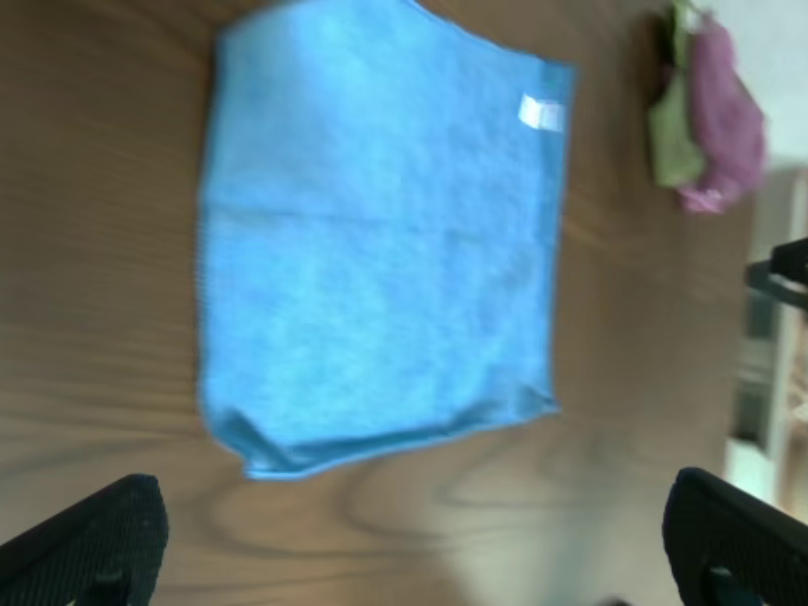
Q1. I need the distance between the fingertips and the white tag at (541,111).
A1. 441 mm

Q2. How far are the fingers' ends from the cloth at (384,165)?
A2. 284 mm

